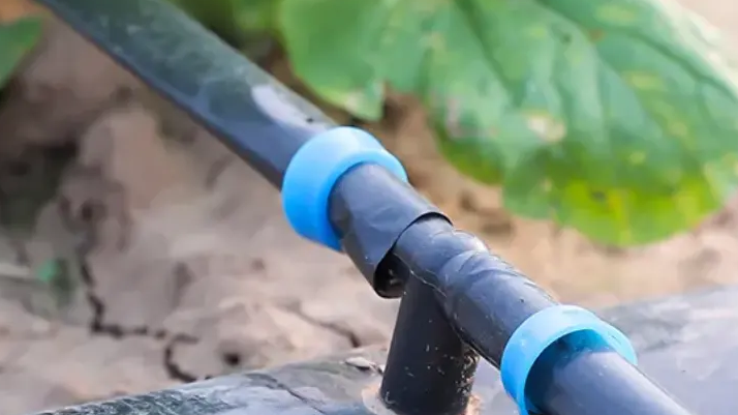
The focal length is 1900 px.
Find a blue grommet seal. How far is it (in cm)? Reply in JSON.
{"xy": [547, 339], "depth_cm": 30.7}
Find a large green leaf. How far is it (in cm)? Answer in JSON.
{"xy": [547, 83], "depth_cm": 46.5}
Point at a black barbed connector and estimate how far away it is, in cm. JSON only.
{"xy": [427, 362], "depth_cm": 34.7}
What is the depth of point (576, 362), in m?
0.309
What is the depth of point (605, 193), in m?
0.465
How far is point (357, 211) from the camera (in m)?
0.357
